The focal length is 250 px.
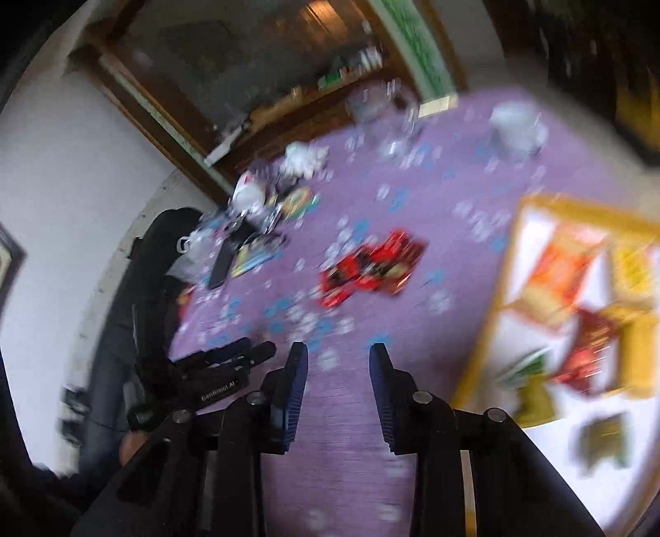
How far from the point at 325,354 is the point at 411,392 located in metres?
0.224

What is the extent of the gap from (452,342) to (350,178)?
37.9 cm

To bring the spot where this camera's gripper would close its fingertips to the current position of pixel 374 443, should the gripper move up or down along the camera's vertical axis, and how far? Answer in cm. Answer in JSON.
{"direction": "down", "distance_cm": 11.7}

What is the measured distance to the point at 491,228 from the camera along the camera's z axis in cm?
26.5

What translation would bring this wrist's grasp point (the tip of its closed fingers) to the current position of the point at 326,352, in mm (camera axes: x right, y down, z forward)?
(-14, 46, 169)

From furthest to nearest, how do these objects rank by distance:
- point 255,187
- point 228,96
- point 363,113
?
point 228,96 > point 255,187 > point 363,113

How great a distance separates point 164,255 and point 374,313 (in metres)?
1.399

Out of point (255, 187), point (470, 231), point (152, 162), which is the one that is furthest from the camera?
point (152, 162)

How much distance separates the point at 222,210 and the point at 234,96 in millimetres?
750

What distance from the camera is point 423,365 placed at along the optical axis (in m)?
0.231

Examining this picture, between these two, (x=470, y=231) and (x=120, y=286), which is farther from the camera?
(x=120, y=286)

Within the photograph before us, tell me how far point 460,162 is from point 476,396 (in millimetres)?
351

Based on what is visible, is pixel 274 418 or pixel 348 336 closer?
pixel 274 418

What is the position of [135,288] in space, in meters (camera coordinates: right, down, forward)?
(-1.092, 0.023, 1.058)

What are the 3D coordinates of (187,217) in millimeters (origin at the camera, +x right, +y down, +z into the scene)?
(-946, -424, 1374)

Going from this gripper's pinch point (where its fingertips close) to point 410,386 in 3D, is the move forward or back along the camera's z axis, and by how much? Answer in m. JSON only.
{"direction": "back", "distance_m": 0.045}

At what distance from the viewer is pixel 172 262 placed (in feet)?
4.018

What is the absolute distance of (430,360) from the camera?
230mm

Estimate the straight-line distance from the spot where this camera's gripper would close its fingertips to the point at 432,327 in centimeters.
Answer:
15.3

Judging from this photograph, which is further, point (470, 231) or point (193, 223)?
point (193, 223)

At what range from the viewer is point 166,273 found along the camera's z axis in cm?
118.7

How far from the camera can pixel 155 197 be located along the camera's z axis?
1406mm

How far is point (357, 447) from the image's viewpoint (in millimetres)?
215

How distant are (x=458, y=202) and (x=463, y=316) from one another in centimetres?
17.1

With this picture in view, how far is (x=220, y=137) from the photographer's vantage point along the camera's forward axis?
133.3cm

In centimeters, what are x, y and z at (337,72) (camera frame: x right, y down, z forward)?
(0.1, -107.7, 95.3)

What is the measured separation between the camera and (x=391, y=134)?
41.1 centimetres
